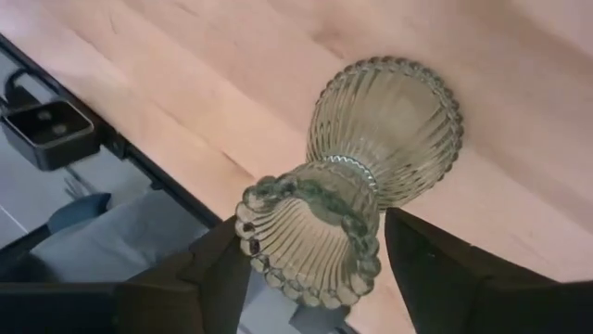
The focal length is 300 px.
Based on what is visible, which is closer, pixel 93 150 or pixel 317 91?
pixel 317 91

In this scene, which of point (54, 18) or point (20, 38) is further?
point (20, 38)

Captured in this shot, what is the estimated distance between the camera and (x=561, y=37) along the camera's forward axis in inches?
3.93

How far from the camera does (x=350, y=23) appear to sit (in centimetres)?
12.8

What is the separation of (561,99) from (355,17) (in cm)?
8.3

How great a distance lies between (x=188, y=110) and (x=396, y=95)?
13.4 centimetres

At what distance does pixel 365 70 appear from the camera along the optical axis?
0.125 meters

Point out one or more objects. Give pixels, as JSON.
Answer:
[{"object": "olive-green glass holder", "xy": [370, 139]}]

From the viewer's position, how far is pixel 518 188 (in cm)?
12.6

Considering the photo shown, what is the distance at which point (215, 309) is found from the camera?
67mm

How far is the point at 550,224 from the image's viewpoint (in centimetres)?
12.6

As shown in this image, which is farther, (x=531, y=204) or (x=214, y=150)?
(x=214, y=150)

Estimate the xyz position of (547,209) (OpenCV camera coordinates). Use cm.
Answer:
(10.6, 1.7, 12.4)

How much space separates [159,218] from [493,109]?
0.702 metres

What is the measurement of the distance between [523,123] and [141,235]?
2.215 feet

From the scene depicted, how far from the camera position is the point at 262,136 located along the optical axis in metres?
0.176

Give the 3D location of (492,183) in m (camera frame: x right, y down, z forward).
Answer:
(0.087, 0.006, 0.130)

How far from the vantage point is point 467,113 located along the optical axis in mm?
122
